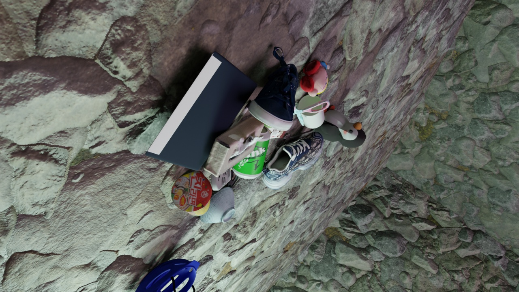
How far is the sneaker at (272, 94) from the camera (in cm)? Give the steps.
Opposite edges: (293, 64), (266, 125)
Real size parallel to the image plane ≈ 15.6 cm
Size in the image = √((293 − 266)² + (125 − 64)²) = 67 px
Focal length ≈ 370 px
Depth = focal length × real size ÷ size in the image = 370 × 15.6 ÷ 67 = 86.1 cm
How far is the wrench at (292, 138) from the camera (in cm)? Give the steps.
Opposite edges: (276, 145), (314, 129)
Real size parallel to the image plane ≈ 15.3 cm
Size in the image = √((314 − 276)² + (145 − 129)²) = 41 px
Depth = focal length × real size ÷ size in the image = 370 × 15.3 ÷ 41 = 138.1 cm
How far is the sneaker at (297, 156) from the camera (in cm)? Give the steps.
Opposite edges: (262, 180), (323, 137)
Real size parallel to the image plane ≈ 25.7 cm
Size in the image = √((323 − 262)² + (180 − 137)²) = 75 px
Depth = focal length × real size ÷ size in the image = 370 × 25.7 ÷ 75 = 126.8 cm
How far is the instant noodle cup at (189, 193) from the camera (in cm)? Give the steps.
Opposite edges: (193, 170), (193, 216)
Real size parallel to the image plane ≈ 11.7 cm
Size in the image = 216 − 170 = 46 px
Depth = focal length × real size ÷ size in the image = 370 × 11.7 ÷ 46 = 94.1 cm
